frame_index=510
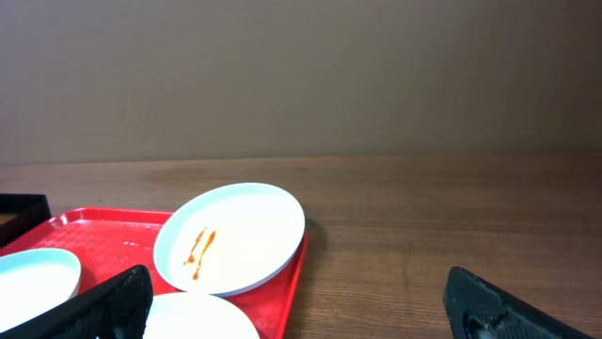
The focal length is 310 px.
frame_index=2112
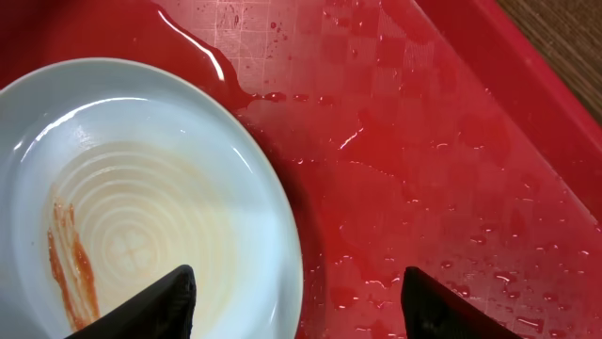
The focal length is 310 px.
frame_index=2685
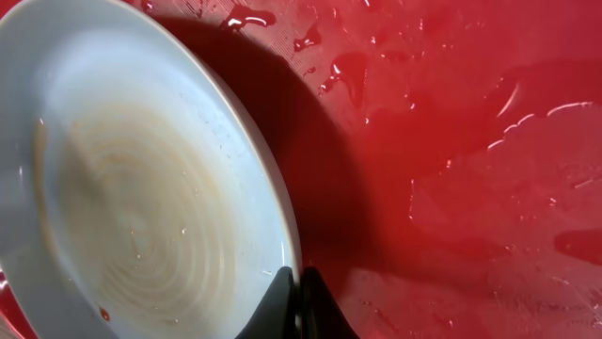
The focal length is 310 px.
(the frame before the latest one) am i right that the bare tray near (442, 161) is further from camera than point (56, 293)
No
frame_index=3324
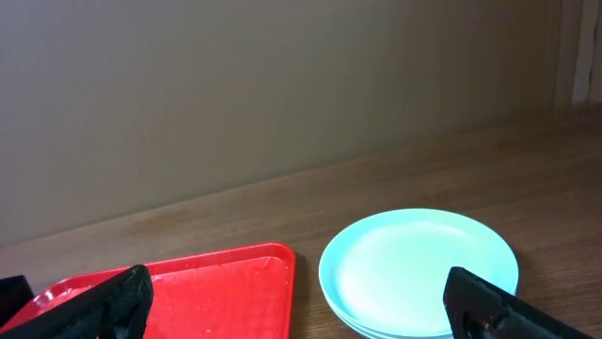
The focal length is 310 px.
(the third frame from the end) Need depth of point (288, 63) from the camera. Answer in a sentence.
The camera is 14.1 centimeters from point (288, 63).
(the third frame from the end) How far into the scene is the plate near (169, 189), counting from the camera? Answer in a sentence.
It's 15.4 centimeters away.
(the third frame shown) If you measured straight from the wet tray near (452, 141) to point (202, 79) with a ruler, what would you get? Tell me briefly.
Straight line: 8.1 centimeters.
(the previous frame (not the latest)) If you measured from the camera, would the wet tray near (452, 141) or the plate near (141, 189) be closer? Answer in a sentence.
The wet tray is nearer the lens.
